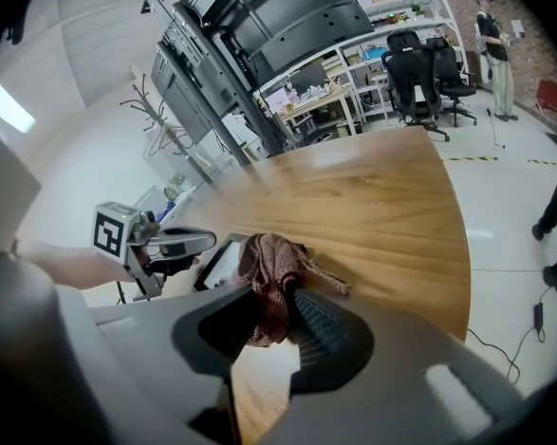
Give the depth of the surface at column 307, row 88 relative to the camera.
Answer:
71.1 inches.
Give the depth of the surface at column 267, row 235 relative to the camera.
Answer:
4.8 inches.
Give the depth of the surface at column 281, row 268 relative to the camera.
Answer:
3.9 inches.
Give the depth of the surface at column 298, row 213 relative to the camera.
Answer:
8.8 inches.
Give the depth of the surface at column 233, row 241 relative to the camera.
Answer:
9.5 inches.
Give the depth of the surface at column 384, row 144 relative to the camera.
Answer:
8.7 inches.
